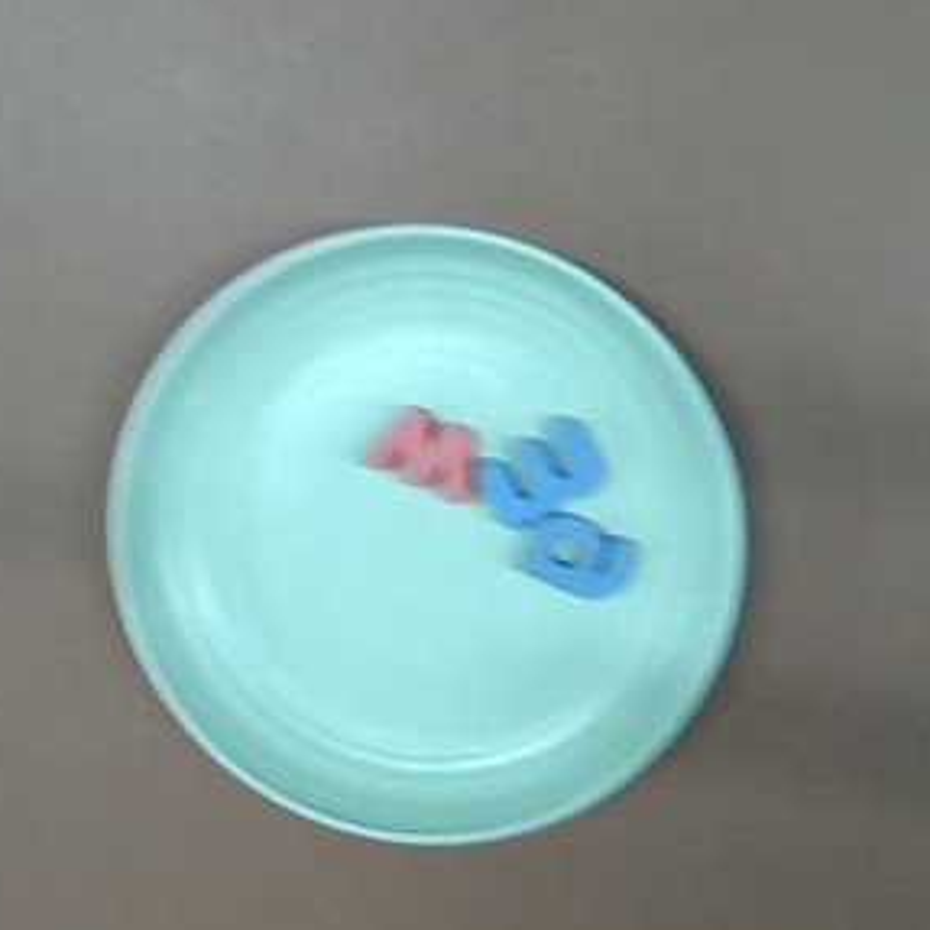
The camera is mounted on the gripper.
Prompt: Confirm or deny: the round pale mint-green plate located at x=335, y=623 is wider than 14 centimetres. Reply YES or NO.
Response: YES.

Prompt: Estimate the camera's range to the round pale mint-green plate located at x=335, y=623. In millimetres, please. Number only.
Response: 426

